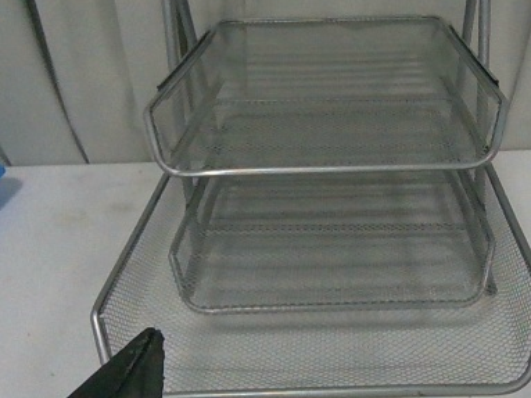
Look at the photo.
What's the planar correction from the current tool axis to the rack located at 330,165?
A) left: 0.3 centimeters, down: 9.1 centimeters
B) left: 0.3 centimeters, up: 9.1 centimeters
A) left: 0.3 centimeters, down: 9.1 centimeters
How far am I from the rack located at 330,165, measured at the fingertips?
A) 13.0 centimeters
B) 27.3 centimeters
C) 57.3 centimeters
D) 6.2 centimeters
B) 27.3 centimeters
